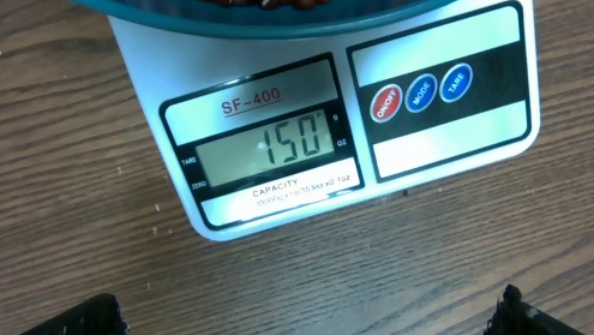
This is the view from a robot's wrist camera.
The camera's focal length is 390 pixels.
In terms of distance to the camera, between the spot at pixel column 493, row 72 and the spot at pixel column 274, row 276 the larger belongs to the spot at pixel column 274, row 276.
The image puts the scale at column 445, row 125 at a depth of 15.7 cm.
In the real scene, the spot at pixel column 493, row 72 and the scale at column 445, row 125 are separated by 2.7 cm, point to point.
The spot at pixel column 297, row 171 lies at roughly 16.0 cm from the camera.
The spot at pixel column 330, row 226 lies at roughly 18.1 cm from the camera.
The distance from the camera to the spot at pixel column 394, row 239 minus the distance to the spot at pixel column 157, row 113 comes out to 3.2 cm.
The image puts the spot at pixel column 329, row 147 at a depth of 15.7 cm.
